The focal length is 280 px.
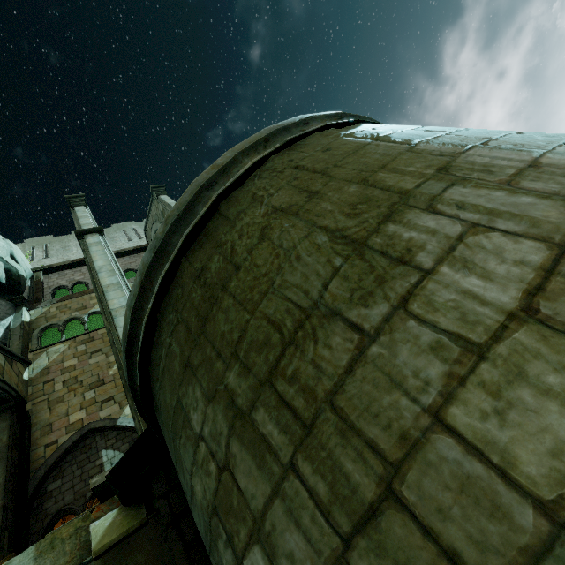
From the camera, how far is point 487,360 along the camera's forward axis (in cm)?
107

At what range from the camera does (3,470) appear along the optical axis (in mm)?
7793

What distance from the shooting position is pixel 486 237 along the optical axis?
1.32 meters

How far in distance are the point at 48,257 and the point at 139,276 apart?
91.8 feet

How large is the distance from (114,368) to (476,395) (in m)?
14.1

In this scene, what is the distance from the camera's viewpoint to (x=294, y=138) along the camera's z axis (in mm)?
2828

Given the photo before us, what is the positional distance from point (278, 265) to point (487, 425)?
52.2 inches

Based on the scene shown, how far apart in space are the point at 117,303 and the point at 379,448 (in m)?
7.21

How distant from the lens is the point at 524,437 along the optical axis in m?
0.93

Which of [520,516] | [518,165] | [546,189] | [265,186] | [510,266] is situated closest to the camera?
[520,516]

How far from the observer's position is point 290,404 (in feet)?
4.89

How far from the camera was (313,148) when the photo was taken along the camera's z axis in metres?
2.63

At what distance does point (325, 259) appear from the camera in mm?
1691

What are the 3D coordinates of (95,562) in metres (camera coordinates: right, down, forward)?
(-2.08, 3.12, 3.14)

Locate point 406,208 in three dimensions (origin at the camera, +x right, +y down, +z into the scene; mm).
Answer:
(718, -427, 1636)

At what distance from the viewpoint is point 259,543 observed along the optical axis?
1.50 meters

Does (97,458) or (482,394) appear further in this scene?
(97,458)

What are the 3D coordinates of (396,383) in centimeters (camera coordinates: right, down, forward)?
(49, 44, 122)

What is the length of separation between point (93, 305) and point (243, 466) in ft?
58.4

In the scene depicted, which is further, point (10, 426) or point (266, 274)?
point (10, 426)

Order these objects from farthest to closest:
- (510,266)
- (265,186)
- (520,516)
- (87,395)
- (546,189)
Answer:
(87,395) > (265,186) > (546,189) > (510,266) > (520,516)

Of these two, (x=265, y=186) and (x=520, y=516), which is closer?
(x=520, y=516)

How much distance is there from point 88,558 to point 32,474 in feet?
26.9
